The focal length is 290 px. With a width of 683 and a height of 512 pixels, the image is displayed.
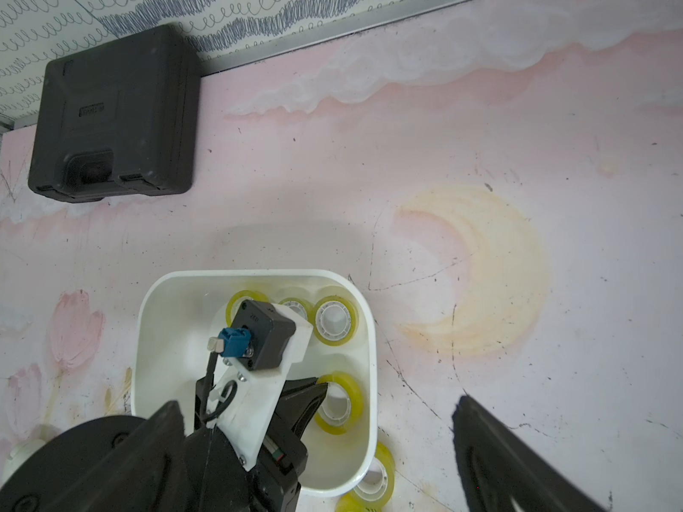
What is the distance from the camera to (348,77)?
0.34 m

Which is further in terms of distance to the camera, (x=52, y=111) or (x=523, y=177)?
(x=52, y=111)

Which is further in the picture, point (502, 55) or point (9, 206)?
point (9, 206)

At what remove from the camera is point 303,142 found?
34.1 centimetres

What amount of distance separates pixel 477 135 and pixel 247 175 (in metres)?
0.26

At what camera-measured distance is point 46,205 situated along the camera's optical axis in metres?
0.45

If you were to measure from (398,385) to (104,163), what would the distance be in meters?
0.45

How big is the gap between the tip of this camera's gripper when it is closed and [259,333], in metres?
0.10

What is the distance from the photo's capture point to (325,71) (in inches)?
13.60

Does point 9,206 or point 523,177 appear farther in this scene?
point 9,206

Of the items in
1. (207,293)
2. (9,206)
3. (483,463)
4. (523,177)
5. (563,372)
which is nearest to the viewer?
(483,463)

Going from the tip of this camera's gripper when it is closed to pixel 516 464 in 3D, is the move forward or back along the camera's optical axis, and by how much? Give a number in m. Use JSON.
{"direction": "back", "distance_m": 0.024}

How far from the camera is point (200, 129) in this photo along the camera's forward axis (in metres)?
0.38

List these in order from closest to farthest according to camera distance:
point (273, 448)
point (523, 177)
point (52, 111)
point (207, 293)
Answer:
point (273, 448)
point (523, 177)
point (207, 293)
point (52, 111)

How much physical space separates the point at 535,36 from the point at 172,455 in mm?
410

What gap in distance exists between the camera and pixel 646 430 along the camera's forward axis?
0.24 metres

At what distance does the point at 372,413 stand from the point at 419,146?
0.24 m

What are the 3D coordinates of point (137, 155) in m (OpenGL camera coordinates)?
(-0.245, 0.112, -0.320)

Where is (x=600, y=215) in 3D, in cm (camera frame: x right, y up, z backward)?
(21.9, 3.2, -26.5)

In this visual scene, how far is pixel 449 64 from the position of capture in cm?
31.1

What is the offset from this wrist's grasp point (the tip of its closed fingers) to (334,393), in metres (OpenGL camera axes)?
(0.000, -0.080, -0.196)

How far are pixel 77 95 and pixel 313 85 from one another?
33.2cm

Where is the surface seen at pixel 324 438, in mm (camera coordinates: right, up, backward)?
(-18, -166, -283)

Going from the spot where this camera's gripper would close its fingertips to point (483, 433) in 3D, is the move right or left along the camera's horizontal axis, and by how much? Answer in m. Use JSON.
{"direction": "right", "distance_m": 0.047}

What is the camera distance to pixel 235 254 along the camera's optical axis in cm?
34.4

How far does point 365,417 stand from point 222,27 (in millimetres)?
482

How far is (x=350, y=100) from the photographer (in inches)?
13.09
